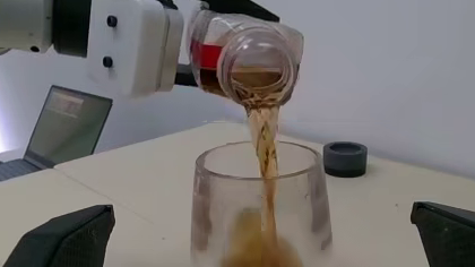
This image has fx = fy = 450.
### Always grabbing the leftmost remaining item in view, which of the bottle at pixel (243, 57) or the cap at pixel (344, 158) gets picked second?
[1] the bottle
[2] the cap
2

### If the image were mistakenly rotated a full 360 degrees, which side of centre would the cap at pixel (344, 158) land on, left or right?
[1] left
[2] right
2

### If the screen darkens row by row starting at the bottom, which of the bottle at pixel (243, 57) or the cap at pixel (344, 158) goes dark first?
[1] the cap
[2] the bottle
1

